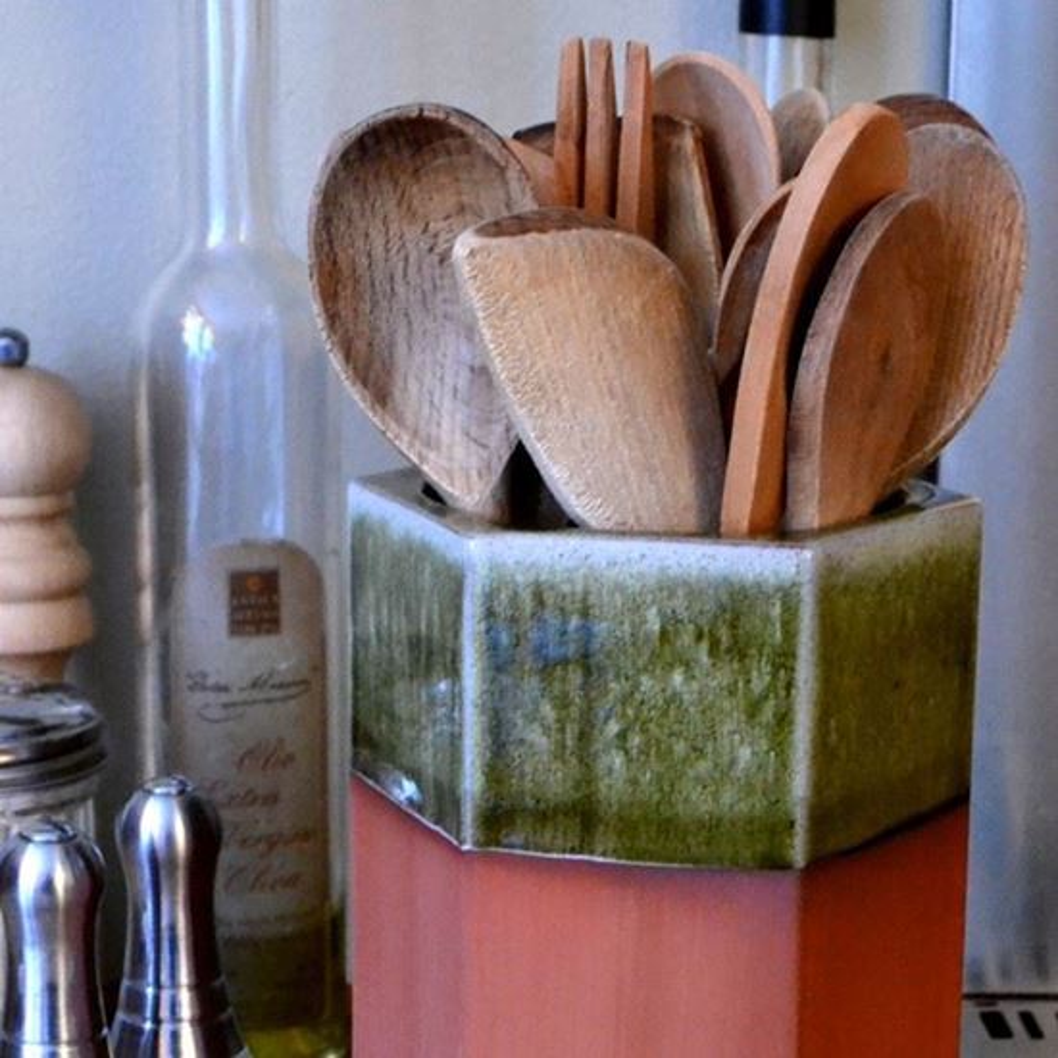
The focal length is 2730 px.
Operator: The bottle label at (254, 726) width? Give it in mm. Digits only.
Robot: 47
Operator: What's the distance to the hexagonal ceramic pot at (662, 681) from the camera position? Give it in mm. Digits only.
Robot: 622
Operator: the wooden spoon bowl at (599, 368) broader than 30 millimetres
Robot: Yes
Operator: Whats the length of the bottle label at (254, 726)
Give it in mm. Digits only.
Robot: 119
